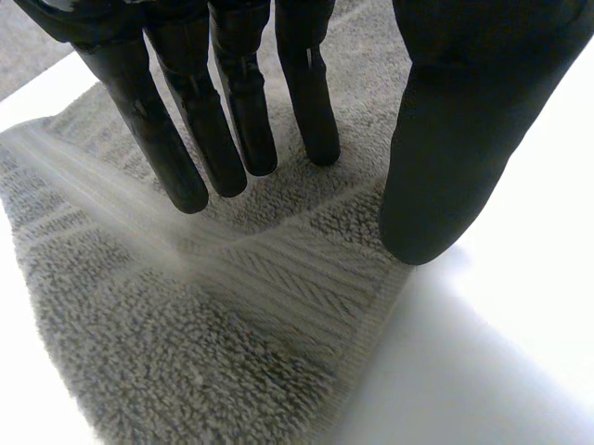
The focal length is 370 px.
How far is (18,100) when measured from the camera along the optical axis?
54.2 centimetres

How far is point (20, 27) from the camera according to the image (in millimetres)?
564

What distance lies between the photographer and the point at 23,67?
587 millimetres
